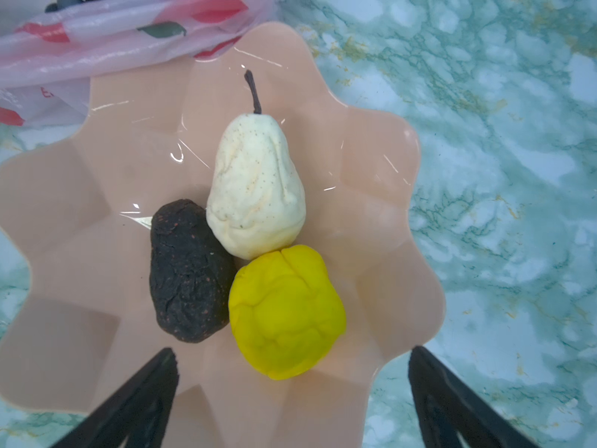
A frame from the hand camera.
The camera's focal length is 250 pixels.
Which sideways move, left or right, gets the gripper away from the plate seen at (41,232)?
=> Right.
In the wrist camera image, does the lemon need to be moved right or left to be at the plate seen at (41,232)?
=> Left.
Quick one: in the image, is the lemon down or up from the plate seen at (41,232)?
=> Down.
